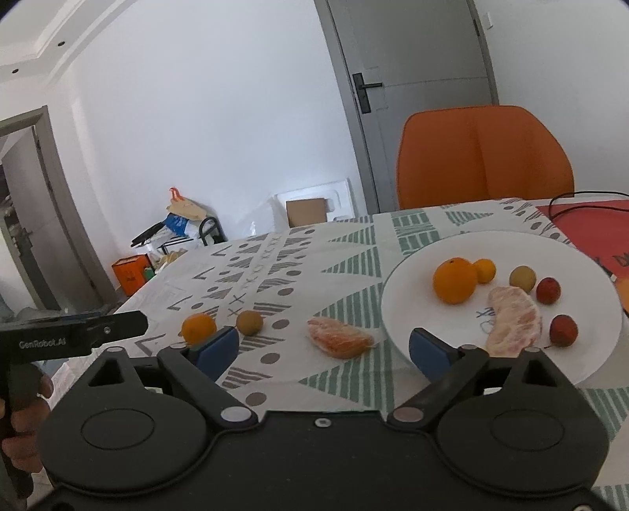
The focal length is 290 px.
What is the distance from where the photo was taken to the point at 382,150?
1539 mm

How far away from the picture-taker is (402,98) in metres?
1.38

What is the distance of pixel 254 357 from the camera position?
0.26m

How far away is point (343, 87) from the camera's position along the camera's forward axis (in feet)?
4.59

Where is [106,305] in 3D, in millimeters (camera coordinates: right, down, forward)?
(-2118, 448, 2274)

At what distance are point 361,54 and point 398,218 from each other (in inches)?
52.64

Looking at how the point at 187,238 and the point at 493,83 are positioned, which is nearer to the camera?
the point at 493,83

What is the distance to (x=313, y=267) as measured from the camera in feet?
1.24

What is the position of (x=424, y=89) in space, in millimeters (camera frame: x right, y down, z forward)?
(547, -918, 1328)

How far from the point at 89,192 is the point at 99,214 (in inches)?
9.45

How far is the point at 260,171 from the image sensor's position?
1.73 meters

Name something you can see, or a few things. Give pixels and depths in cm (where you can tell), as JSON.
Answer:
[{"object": "peeled pomelo segment", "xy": [339, 342], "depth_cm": 23.2}, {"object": "white plate", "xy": [412, 314], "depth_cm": 22.9}, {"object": "small brown-green fruit", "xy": [249, 322], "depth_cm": 28.5}, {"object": "small tangerine", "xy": [484, 271], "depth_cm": 24.8}, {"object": "red mat", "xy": [589, 231]}, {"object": "brown fruit", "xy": [523, 278], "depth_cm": 21.9}]

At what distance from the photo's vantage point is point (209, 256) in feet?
1.76

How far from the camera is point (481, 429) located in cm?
4.7

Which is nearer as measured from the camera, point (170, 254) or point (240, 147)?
point (240, 147)

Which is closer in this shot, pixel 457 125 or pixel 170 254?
pixel 457 125

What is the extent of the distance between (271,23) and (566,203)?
1.71m

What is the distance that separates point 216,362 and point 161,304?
1.209ft
